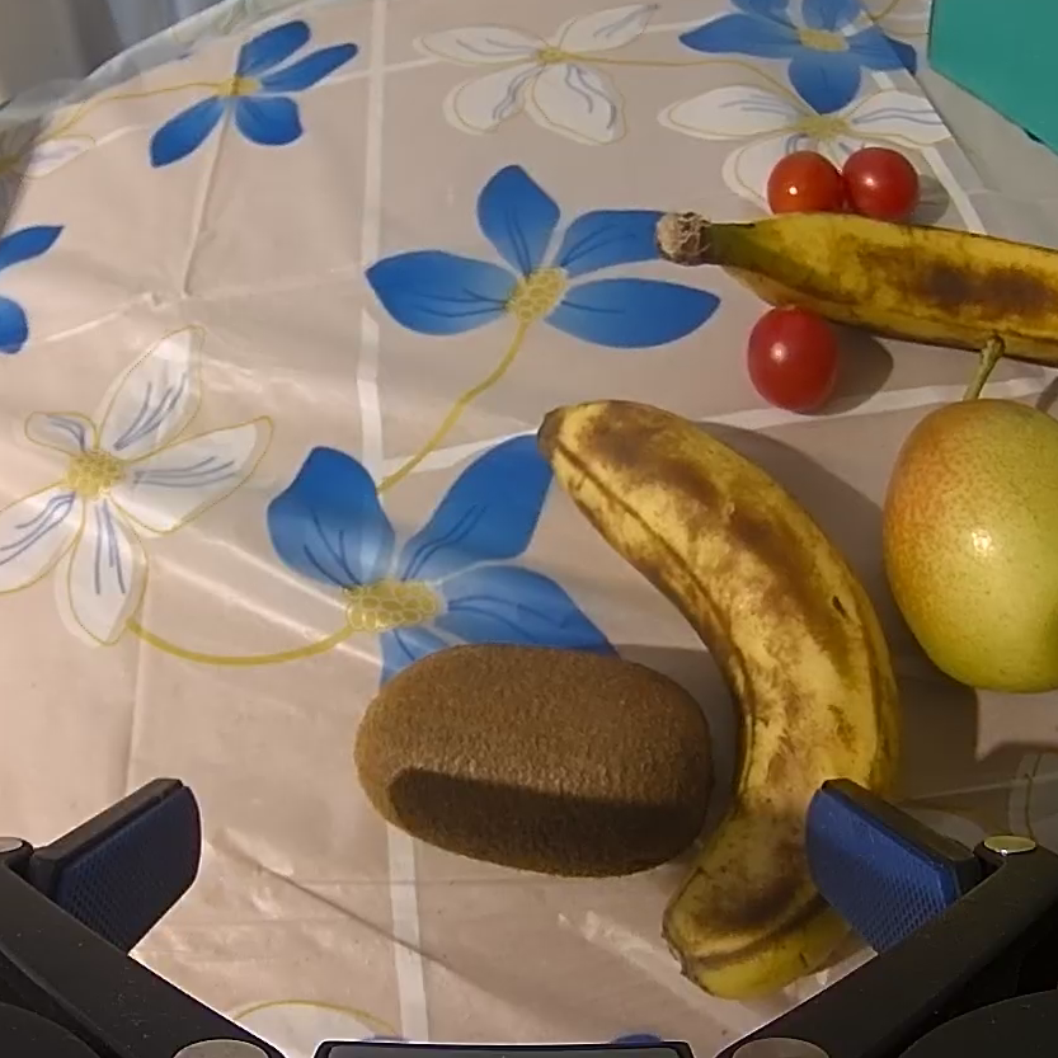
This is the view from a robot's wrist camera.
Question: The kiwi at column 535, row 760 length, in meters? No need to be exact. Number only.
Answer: 0.07

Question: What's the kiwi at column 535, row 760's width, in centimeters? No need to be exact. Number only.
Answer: 4

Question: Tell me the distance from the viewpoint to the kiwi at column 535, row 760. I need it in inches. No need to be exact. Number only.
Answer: 7

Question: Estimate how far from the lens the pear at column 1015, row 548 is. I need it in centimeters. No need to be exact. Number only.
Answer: 16

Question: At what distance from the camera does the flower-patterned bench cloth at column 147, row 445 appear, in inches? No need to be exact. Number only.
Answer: 11

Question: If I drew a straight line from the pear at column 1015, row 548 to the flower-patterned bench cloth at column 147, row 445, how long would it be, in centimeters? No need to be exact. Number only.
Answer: 24

